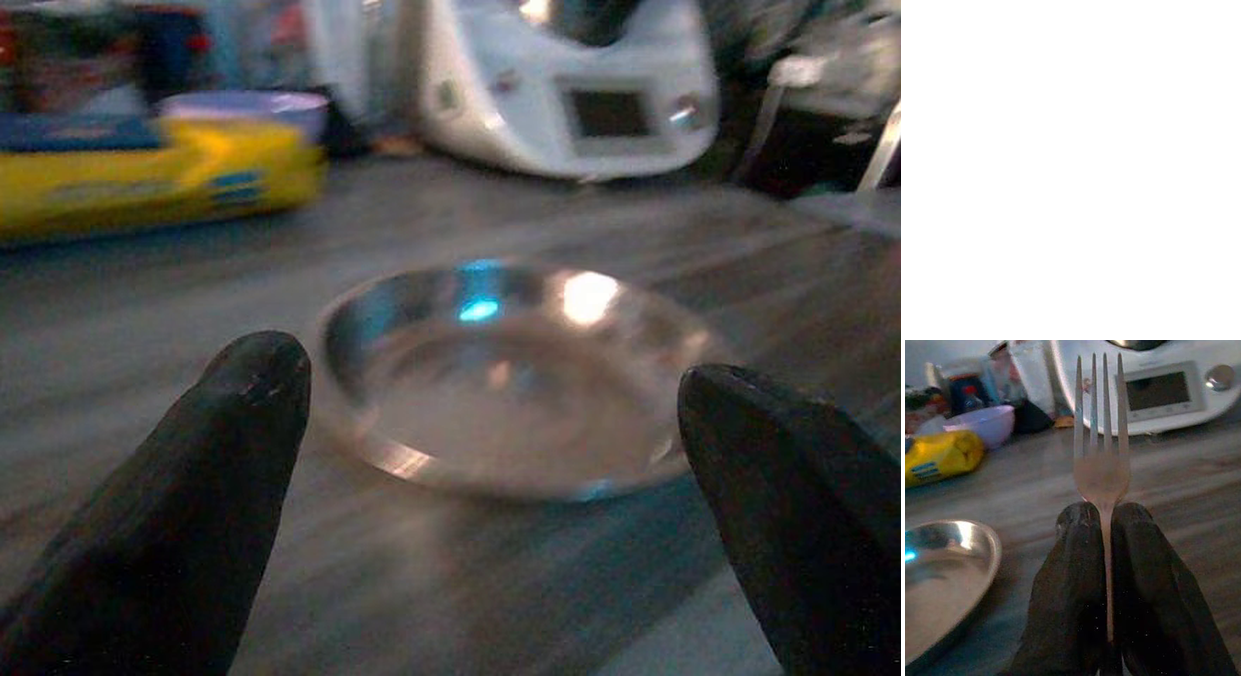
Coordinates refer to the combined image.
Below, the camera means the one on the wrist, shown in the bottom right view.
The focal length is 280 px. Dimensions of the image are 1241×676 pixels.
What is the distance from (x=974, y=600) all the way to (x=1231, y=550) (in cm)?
17.7

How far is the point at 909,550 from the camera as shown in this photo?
0.252 m

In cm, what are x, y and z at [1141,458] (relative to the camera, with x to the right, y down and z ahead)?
(9.1, -6.6, 37.5)

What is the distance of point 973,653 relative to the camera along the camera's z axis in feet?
0.562

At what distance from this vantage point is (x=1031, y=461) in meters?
0.447

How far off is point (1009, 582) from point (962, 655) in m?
0.058

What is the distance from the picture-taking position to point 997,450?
52.7cm

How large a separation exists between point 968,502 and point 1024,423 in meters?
0.290

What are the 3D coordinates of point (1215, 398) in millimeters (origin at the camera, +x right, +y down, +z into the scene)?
(203, -156, 400)

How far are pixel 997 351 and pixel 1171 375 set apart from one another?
36.3 centimetres

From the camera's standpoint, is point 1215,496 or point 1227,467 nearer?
point 1215,496

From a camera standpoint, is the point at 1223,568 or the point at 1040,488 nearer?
the point at 1223,568

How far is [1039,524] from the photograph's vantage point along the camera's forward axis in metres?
0.281

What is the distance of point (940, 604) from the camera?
0.675 feet

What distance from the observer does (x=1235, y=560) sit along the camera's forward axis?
7.60 inches

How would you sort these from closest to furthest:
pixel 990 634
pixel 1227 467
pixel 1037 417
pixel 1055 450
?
pixel 990 634, pixel 1227 467, pixel 1055 450, pixel 1037 417

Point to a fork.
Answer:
(1101, 453)

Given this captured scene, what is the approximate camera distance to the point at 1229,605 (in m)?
0.165
